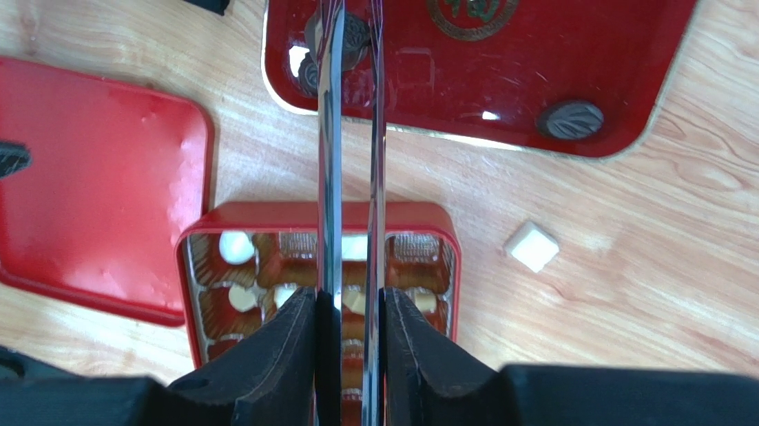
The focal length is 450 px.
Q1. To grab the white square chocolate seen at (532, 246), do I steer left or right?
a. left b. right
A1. b

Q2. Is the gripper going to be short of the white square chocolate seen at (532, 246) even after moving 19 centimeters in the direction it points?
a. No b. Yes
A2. a

